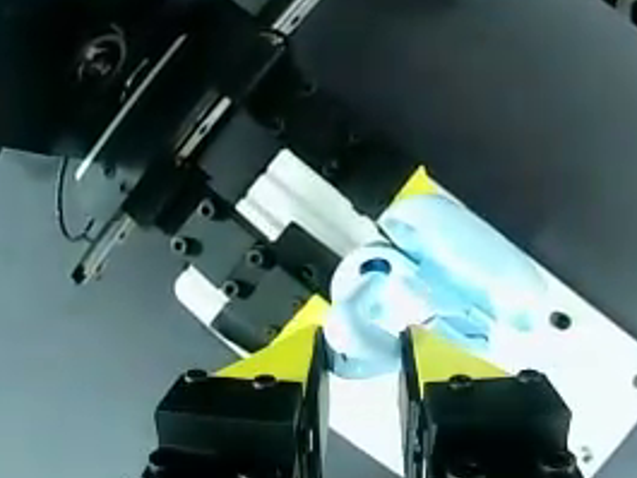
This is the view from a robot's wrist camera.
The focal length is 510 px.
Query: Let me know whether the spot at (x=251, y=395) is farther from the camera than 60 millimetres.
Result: Yes
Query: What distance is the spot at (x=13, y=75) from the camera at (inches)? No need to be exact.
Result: Close to 4 inches.
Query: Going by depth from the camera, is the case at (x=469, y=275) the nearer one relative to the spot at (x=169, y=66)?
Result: Yes
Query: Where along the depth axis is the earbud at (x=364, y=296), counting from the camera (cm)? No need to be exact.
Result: That's 12 centimetres.
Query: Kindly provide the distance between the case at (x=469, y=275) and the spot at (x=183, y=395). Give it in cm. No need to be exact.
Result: I get 7 centimetres.
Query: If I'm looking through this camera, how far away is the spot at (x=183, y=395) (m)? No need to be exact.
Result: It's 0.09 metres away.
